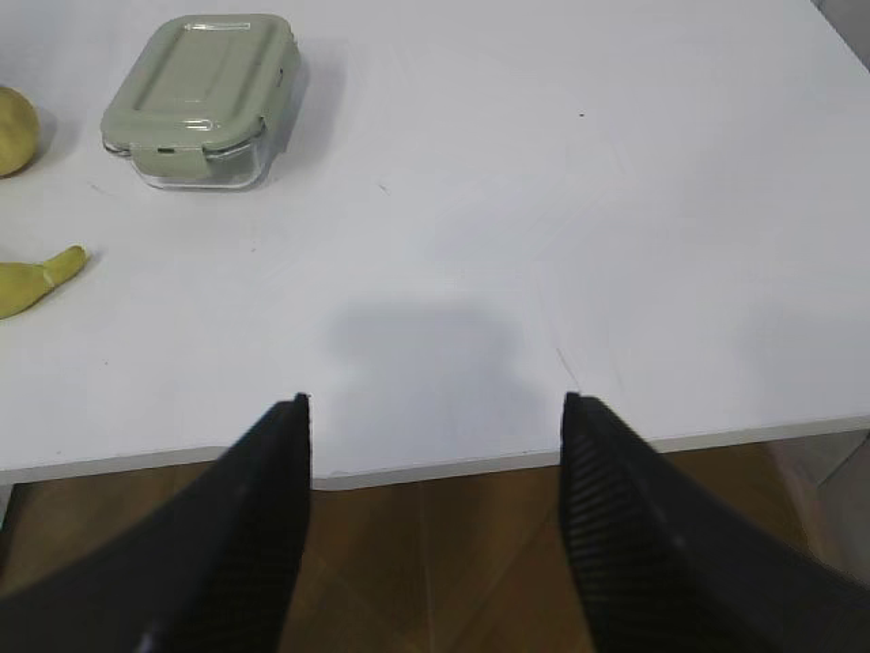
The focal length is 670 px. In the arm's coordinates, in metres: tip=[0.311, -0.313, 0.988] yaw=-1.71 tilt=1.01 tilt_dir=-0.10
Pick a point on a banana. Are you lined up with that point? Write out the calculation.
Banana: pixel (25, 282)
Going straight down, the gripper lands at: (454, 615)
Error right in the image ≈ -0.243 m
Error up in the image ≈ 0.182 m
Image right, in the arm's axes = (cos(yaw), sin(yaw)) = (cos(-1.71), sin(-1.71)) = (-0.139, -0.990)
Image up, in the arm's axes = (-sin(yaw), cos(yaw)) = (0.990, -0.139)
Move = error right · image right + error up · image up = -0.243 · (-0.139, -0.990) + 0.182 · (0.990, -0.139) = (0.214, 0.215) m
New position = tip + move = (0.311, -0.313) + (0.214, 0.215) = (0.525, -0.098) m
Length of the move = √(0.214² + 0.215²) = 0.303 m
Lined up (within 0.02 m)? 0.303 ≥ 0.02, so no
